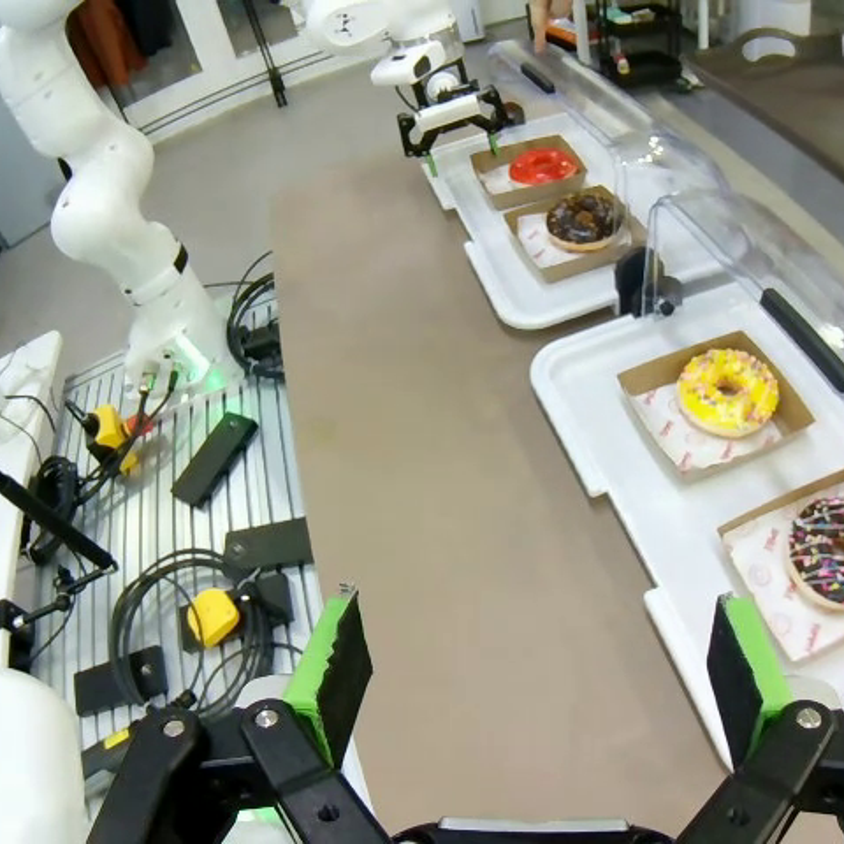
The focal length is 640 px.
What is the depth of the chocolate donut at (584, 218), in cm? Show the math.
True size ≈ 8.5 cm
Edges: (547, 221), (616, 221)
Apparent size = 616 - 547 = 69 px
Depth = focal length * true size / apparent size = 640 * 8.5 / 69 = 78.8 cm
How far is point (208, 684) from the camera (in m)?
0.64
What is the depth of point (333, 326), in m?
0.75
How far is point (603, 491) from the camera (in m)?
0.53
